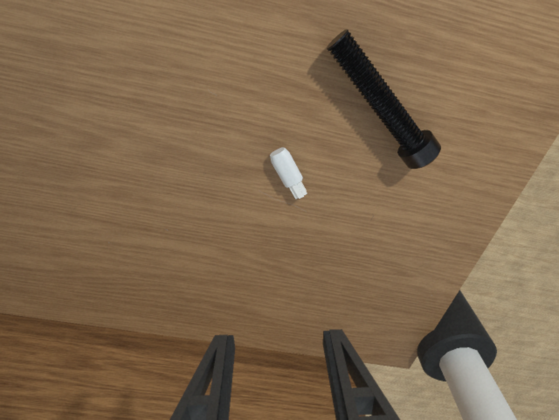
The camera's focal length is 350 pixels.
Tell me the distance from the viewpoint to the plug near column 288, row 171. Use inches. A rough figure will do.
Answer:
about 12in
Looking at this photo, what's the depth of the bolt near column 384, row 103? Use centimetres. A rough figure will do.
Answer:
about 27cm
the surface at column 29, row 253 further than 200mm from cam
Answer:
yes
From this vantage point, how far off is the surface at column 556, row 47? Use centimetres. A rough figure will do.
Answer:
about 27cm
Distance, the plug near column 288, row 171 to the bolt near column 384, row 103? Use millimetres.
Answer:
about 95mm
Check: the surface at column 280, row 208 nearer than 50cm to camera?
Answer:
yes
